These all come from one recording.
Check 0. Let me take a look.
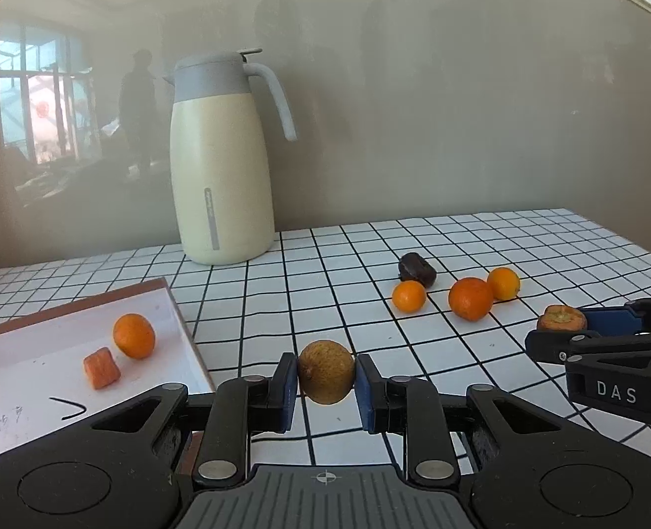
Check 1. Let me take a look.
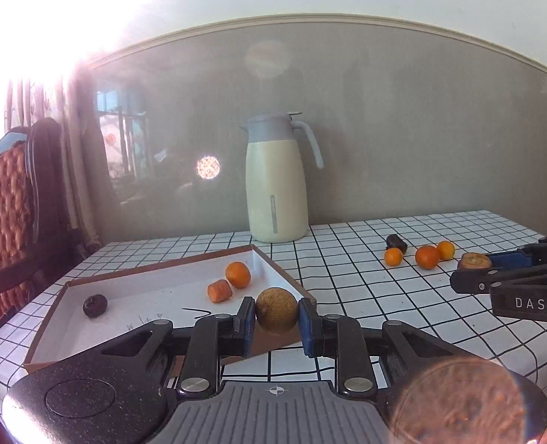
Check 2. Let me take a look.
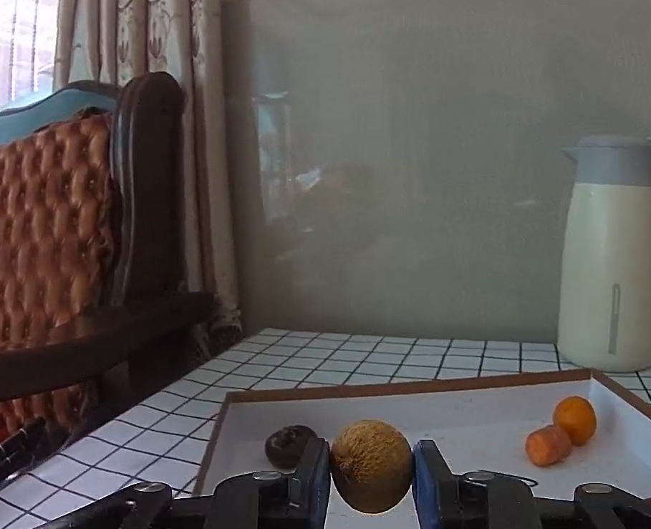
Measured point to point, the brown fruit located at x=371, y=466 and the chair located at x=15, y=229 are 82.0cm apart.
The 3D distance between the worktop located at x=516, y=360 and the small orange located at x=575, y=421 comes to 23.9cm.
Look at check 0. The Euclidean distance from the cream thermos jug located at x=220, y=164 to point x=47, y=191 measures 38.2cm.
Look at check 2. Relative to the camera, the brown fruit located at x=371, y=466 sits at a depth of 12.9cm.
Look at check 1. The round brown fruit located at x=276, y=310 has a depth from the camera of 13.3cm.
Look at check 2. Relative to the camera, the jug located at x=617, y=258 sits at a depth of 52.9cm.
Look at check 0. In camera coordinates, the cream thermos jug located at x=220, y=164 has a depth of 42.2cm.
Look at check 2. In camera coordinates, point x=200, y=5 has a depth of 76.6cm.
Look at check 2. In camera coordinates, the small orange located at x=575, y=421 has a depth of 38.0cm.
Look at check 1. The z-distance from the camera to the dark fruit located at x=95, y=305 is 33.6cm.
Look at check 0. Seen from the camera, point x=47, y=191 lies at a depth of 51.6cm.
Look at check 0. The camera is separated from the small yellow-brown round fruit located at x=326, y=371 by 13.4cm.
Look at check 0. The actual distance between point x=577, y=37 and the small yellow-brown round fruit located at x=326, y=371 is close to 83.2cm.
